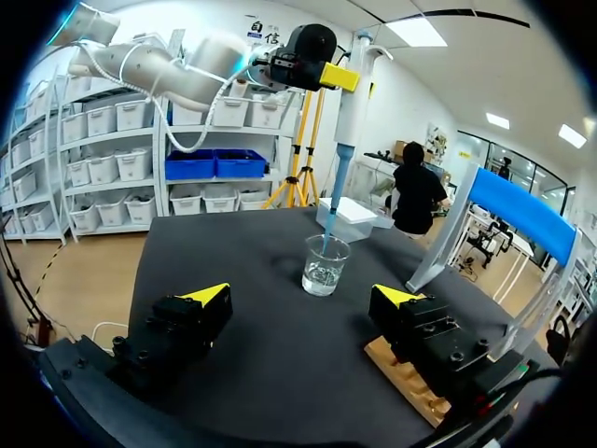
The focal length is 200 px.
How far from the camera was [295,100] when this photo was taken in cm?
174.6

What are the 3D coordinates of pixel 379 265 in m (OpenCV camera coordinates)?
(0.166, 0.102, 0.394)

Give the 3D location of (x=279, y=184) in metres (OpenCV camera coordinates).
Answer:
(-0.256, -0.377, 2.174)

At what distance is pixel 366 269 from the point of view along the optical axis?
37.9 cm

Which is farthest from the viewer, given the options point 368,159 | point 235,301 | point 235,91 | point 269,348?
point 368,159

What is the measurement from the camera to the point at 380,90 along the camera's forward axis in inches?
92.70

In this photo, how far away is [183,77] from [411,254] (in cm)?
65.3

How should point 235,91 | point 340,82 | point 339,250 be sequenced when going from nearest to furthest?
point 340,82 → point 339,250 → point 235,91

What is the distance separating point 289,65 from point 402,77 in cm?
354.2

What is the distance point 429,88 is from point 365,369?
15.072 ft

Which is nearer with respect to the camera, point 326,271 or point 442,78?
point 326,271

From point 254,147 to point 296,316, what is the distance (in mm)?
2072

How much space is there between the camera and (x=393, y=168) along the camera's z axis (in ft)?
6.373

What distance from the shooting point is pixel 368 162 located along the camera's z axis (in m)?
2.221

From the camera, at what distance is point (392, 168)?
6.392 ft

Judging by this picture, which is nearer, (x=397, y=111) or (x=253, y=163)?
(x=253, y=163)

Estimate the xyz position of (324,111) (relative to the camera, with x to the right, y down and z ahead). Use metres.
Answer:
(0.270, -1.312, 2.168)

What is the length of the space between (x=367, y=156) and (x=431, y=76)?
223.4 cm

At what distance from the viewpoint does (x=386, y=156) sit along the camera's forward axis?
218.2cm

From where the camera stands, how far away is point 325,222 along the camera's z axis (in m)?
0.505

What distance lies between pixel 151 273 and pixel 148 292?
47 millimetres

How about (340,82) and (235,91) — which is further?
(235,91)

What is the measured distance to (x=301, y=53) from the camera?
203mm
